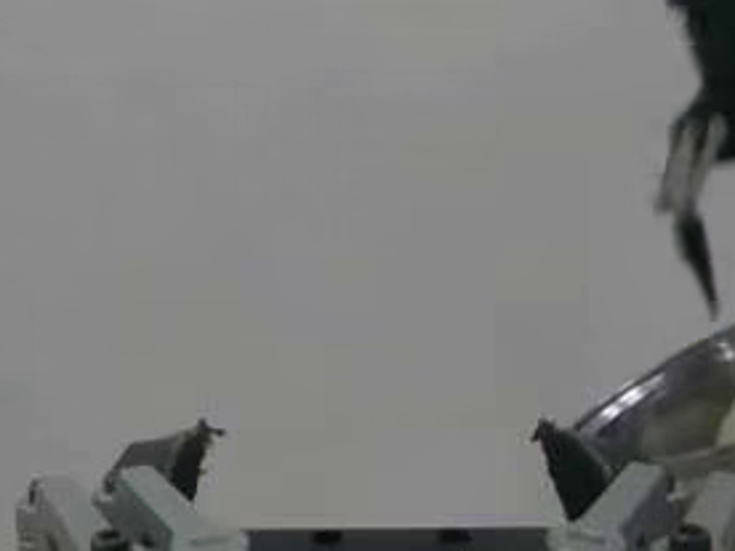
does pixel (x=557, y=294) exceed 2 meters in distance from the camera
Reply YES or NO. NO.
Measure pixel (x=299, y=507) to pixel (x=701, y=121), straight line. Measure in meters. 0.425 meters.
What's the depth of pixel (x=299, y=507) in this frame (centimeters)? 71.0 centimeters.
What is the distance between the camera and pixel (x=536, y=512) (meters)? 0.740 meters.
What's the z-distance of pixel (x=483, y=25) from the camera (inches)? 31.2 inches.
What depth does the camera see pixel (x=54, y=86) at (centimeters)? 71.2 centimeters.
